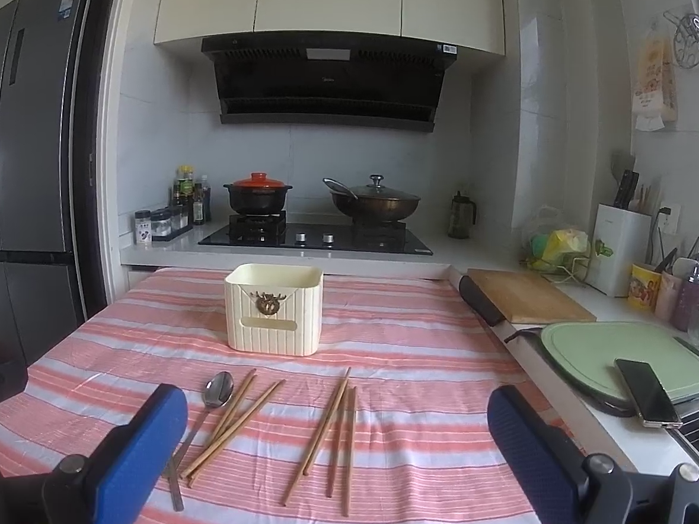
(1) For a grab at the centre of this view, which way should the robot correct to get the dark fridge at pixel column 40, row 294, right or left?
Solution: left
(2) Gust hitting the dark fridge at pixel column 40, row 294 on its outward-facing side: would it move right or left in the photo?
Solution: right
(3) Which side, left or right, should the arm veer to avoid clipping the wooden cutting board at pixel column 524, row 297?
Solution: left
